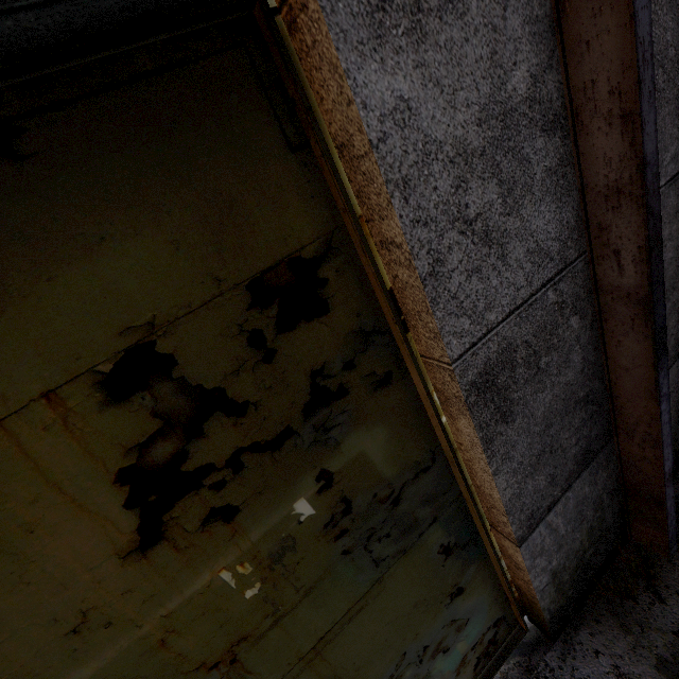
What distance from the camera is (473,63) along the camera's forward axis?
3.92 feet

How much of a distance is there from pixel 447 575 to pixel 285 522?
1.23 metres

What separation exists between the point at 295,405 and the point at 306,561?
75cm

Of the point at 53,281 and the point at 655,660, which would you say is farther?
the point at 655,660

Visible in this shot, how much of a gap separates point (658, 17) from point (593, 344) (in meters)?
1.62

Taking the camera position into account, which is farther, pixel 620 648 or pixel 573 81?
pixel 620 648

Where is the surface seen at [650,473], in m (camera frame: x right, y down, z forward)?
(2.03, 0.87, 2.21)

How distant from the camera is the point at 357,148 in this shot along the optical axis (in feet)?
3.70

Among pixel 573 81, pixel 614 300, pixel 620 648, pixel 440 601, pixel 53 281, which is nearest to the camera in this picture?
pixel 53 281

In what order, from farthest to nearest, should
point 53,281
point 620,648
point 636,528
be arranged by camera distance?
1. point 636,528
2. point 620,648
3. point 53,281

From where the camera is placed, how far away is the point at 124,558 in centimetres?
115

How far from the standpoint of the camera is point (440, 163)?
1207mm

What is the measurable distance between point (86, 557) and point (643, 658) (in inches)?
128

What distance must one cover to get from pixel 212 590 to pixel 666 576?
3149 millimetres

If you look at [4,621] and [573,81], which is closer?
[4,621]

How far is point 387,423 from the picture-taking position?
1596 mm

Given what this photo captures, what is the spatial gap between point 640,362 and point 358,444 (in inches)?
64.1

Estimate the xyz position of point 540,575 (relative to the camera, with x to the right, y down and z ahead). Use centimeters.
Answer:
(125, 147, 212)

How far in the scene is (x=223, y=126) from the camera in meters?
1.06

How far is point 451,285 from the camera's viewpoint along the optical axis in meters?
1.33

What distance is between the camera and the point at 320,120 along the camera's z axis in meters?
1.21

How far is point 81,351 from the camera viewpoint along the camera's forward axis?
99 cm

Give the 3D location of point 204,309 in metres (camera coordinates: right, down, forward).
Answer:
(-0.45, -0.10, 1.13)
